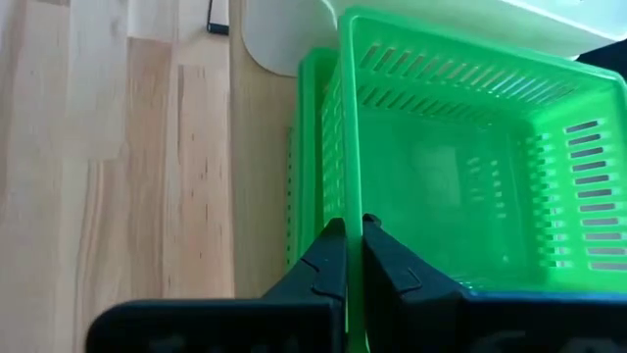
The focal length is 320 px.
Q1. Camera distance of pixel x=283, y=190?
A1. I'd say 184 mm.

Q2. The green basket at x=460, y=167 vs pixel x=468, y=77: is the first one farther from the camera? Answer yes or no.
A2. yes

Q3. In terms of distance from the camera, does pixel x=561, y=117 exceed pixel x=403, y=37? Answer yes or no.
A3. yes

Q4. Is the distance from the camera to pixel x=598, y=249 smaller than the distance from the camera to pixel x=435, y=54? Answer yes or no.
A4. no

